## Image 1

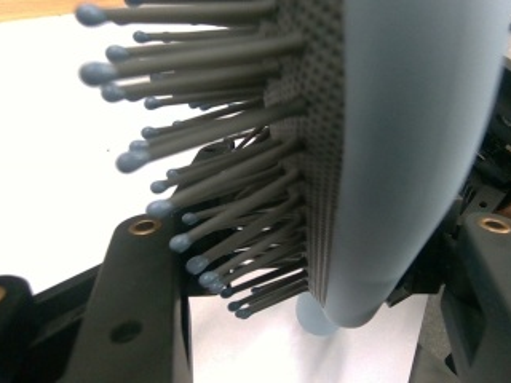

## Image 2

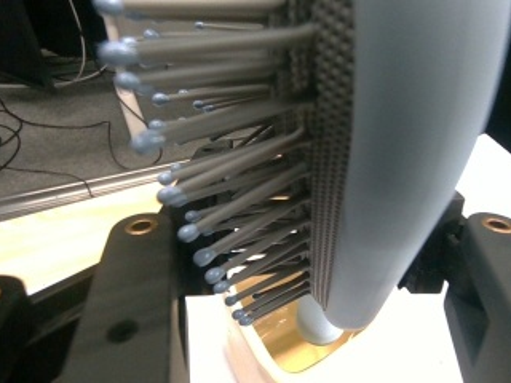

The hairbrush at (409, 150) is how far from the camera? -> 4.8cm.
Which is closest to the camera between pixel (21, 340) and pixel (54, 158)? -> Pixel (21, 340).
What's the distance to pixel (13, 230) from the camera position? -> 36.5cm.
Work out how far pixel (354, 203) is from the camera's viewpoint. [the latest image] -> 5.9cm.
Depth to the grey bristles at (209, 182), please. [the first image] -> 6.9cm.
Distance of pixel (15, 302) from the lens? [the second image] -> 6.4cm.
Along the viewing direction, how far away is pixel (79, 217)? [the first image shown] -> 24.8cm.
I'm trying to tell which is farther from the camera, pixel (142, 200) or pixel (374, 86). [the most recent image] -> Pixel (142, 200).
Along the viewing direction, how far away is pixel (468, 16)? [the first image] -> 3.8cm.
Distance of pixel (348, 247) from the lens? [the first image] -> 6.8cm.
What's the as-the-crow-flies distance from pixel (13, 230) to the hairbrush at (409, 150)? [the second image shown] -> 41.4cm.
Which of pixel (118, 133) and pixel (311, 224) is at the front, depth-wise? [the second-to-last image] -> Pixel (311, 224).
